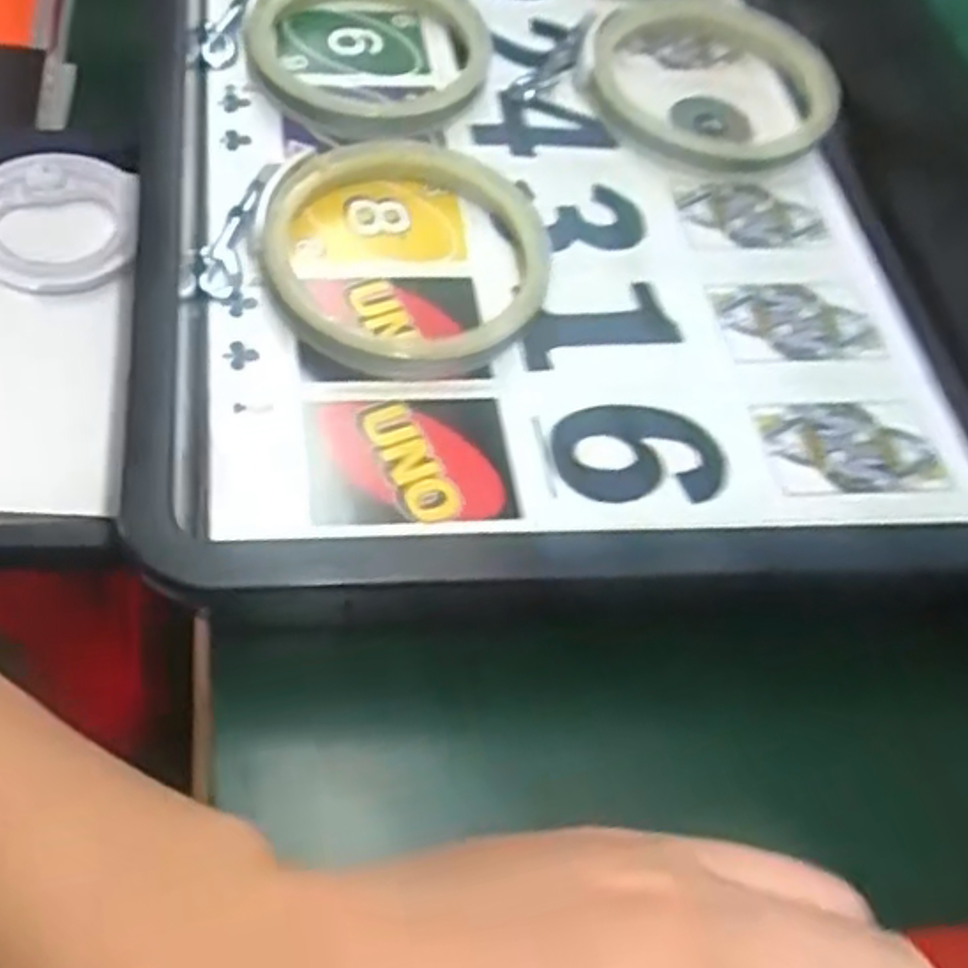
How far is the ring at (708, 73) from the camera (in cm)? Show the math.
Opposite edges: (583, 40), (835, 125)
True span: about 13.8 cm
Span in pixels = sqrt((835 - 583)^2 + (125 - 40)^2) = 266 px
Focal length: about 1010 px
Depth = focal length * true span / span in pixels = 1010 * 13.8 / 266 = 52.4 cm
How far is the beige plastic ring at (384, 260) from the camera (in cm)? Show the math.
Opposite edges: (255, 260), (551, 260)
True span: about 13.2 cm
Span in pixels = 551 - 255 = 296 px
Depth = focal length * true span / span in pixels = 1010 * 13.2 / 296 = 45.0 cm
